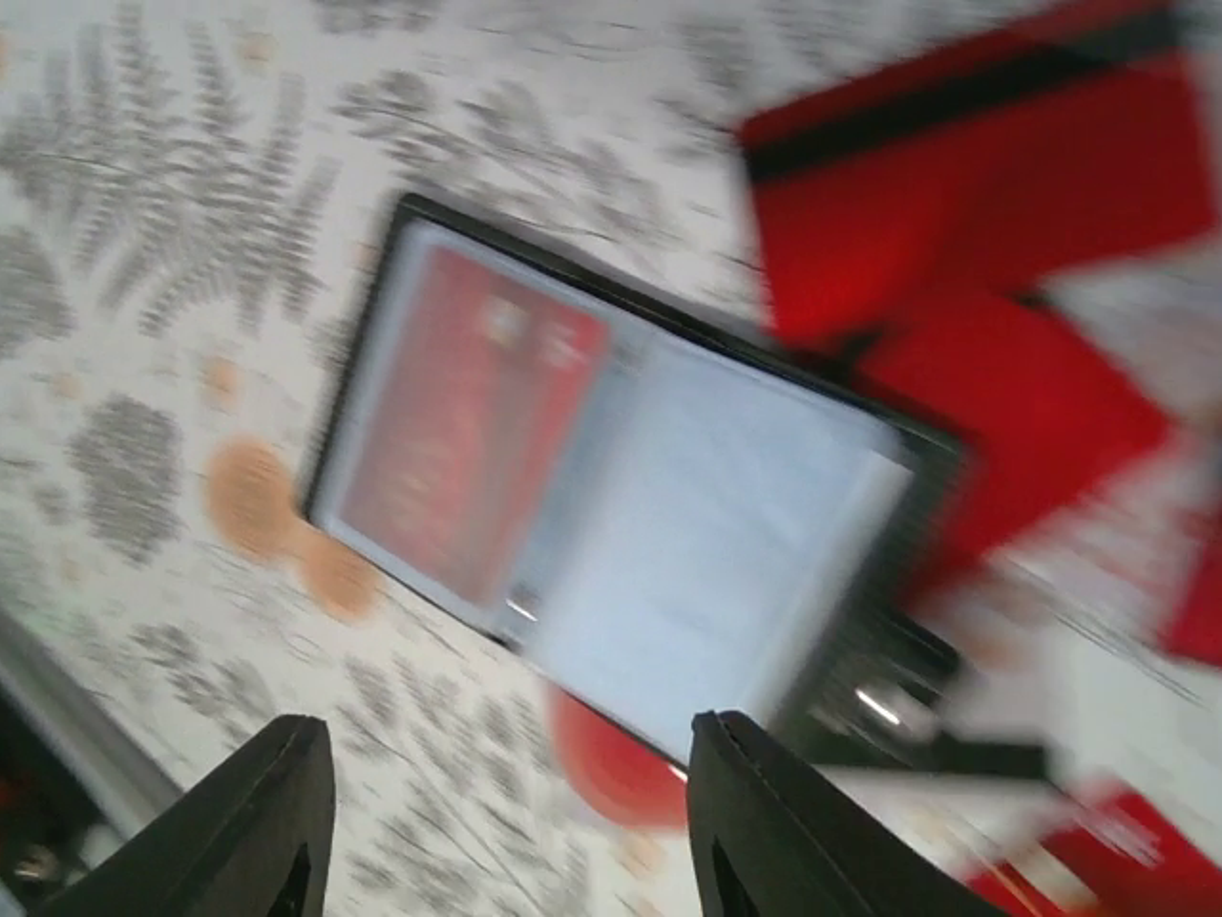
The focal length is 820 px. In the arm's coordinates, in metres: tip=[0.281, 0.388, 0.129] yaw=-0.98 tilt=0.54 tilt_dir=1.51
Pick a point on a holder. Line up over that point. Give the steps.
Holder: at (648, 554)
Spot straight below the gripper: (727, 554)
Error right in the image ≈ -0.020 m
Error up in the image ≈ -0.002 m
Image right, in the arm's axes = (cos(yaw), sin(yaw)) = (cos(-0.98), sin(-0.98)) = (0.557, -0.830)
Image up, in the arm's axes = (-sin(yaw), cos(yaw)) = (0.830, 0.557)
Move = error right · image right + error up · image up = -0.020 · (0.557, -0.830) + (-0.002) · (0.830, 0.557) = (-0.013, 0.015) m
Target = tip + move = (0.281, 0.388) + (-0.013, 0.015) = (0.268, 0.403) m
Distance to move = √((-0.013)² + 0.015²) = 0.01985 m
Lined up before moving (within 0.02 m)? 0.01985 < 0.02, so yes
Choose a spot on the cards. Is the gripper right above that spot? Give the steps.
Cards: at (990, 172)
Spot straight below the gripper: (727, 554)
Error right in the image ≈ 0.051 m
Error up in the image ≈ 0.083 m
Image right, in the arm's axes = (cos(yaw), sin(yaw)) = (cos(-0.98), sin(-0.98)) = (0.557, -0.830)
Image up, in the arm's axes = (-sin(yaw), cos(yaw)) = (0.830, 0.557)
Move = error right · image right + error up · image up = 0.051 · (0.557, -0.830) + 0.083 · (0.830, 0.557) = (0.097, 0.004) m
Target = tip + move = (0.281, 0.388) + (0.097, 0.004) = (0.378, 0.392) m
Distance to move = √(0.097² + 0.004²) = 0.097 m
Lined up (within 0.02 m)? 0.097 ≥ 0.02, so no
